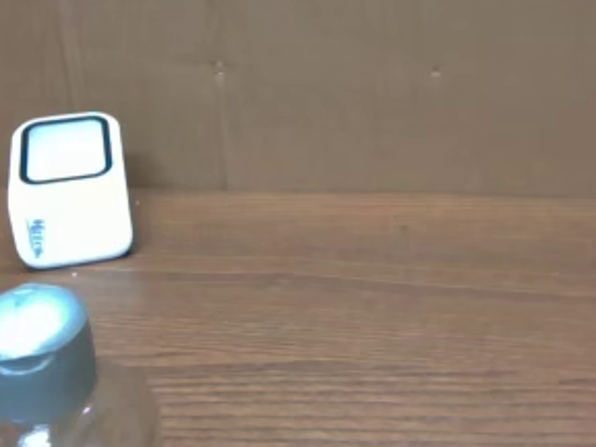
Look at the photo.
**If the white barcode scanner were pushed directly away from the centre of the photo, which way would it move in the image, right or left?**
Left.

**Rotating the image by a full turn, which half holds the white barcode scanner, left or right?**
Left.

